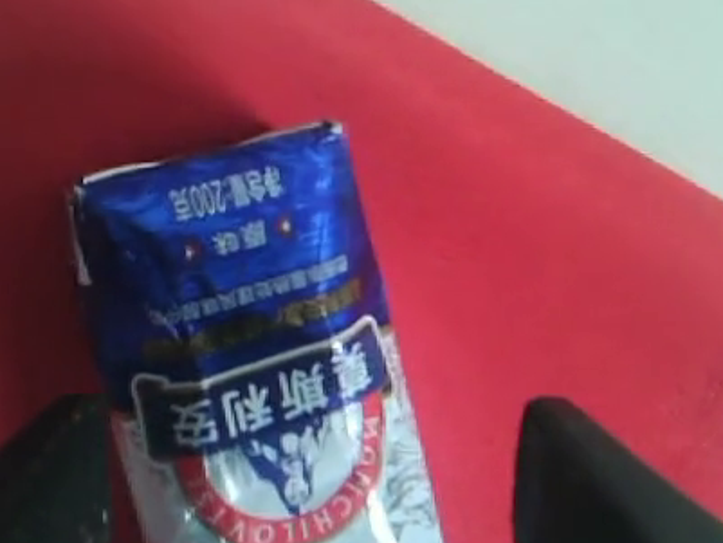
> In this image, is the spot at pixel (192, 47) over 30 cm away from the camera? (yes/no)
no
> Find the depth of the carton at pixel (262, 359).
13.9 cm from the camera.
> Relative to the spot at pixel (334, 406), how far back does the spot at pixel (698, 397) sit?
Approximately 8.3 cm.
